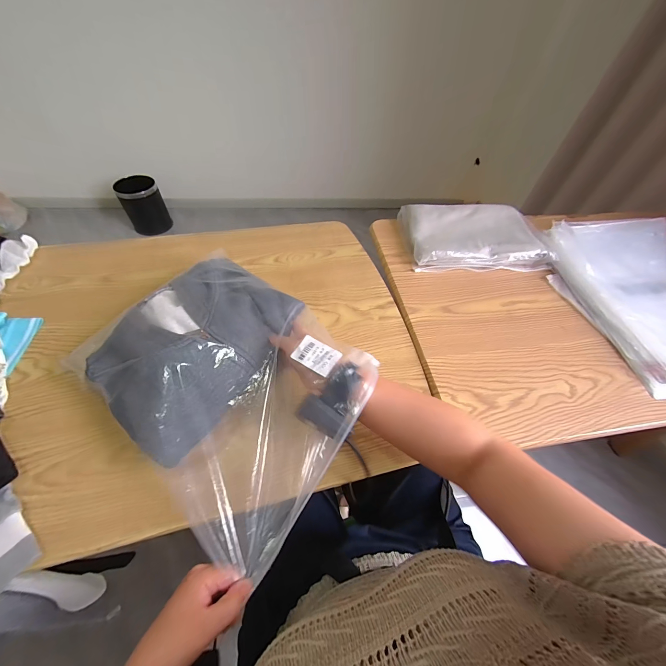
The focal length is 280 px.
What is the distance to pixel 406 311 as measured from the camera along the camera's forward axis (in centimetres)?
56.7

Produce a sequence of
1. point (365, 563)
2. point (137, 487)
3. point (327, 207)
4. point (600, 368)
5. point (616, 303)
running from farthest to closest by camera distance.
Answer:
point (327, 207)
point (616, 303)
point (600, 368)
point (365, 563)
point (137, 487)

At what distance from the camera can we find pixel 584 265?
24.14 inches

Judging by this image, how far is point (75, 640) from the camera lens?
2.342 ft

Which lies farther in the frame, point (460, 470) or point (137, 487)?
point (137, 487)

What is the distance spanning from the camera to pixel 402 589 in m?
0.234

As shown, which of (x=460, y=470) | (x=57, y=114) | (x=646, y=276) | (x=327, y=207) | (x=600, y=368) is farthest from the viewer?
(x=327, y=207)

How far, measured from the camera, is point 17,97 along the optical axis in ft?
5.148

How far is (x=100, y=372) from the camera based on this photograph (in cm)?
38.4

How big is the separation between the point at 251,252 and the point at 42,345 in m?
0.403

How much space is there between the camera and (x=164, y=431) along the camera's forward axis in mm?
335

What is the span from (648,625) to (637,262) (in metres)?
0.814

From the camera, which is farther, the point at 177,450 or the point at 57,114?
the point at 57,114

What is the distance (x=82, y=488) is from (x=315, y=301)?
0.445 meters

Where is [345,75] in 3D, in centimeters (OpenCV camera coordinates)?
(8.4, -169.9, 186.4)

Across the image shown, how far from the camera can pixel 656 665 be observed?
14.2 cm

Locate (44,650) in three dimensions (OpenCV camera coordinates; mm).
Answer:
(-718, 791, 703)

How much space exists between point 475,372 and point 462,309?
146mm

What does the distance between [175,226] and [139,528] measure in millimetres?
2102

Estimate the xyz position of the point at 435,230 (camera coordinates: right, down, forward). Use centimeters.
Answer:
(24.2, -24.1, 66.4)

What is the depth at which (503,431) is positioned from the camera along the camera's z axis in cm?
43.7

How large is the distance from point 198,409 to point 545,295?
71.6 centimetres

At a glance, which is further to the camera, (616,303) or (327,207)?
(327,207)
